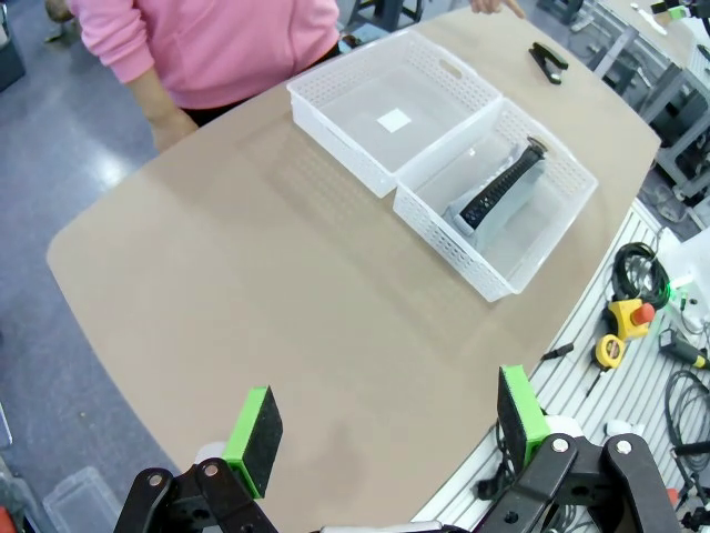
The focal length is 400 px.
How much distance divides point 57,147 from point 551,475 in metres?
2.21

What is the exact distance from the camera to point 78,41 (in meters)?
1.83

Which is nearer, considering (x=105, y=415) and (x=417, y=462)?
(x=417, y=462)

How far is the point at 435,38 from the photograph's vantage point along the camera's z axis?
0.76 meters

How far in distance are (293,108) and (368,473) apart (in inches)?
20.25

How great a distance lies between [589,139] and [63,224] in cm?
187.6

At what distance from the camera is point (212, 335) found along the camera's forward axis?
46.2 centimetres

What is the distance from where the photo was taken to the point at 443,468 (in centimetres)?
44.6

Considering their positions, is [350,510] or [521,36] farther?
[521,36]

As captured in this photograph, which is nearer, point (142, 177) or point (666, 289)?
point (142, 177)

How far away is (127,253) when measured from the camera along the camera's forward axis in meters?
0.48

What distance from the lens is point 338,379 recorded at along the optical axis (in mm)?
469

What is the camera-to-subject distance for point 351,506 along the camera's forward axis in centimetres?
41.3

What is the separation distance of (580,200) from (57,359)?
1.67 metres

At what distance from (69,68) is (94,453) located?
83.47 inches

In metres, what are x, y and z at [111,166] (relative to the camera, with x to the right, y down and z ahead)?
(-1.106, -0.483, 1.532)

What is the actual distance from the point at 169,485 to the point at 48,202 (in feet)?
6.33

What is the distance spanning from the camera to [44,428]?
108.9 centimetres

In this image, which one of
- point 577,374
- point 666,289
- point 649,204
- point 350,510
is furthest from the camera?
point 649,204

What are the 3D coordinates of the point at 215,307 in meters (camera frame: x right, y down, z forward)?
(-0.175, 0.041, 0.476)

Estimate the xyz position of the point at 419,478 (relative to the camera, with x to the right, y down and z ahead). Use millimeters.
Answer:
(75, 245, 437)

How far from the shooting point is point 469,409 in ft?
1.57

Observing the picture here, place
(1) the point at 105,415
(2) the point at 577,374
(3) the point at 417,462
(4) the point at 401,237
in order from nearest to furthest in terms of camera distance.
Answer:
(3) the point at 417,462 → (4) the point at 401,237 → (2) the point at 577,374 → (1) the point at 105,415
